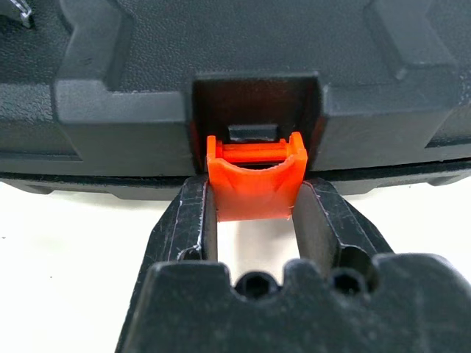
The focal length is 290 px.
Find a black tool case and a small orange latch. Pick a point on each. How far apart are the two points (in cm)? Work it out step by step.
Black tool case: pixel (116, 87), depth ≈ 7.3 cm
Small orange latch: pixel (249, 194), depth ≈ 9.1 cm
Offset across the image ≈ 4.4 cm
Depth offset = 9.1 - 7.3 = 1.8 cm
Straight-line distance = √(offset across the image² + depth offset²) = √(4.4² + 1.8²) = 4.8 cm
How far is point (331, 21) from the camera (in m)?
0.086
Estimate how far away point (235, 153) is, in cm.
8.7
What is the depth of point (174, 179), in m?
0.101
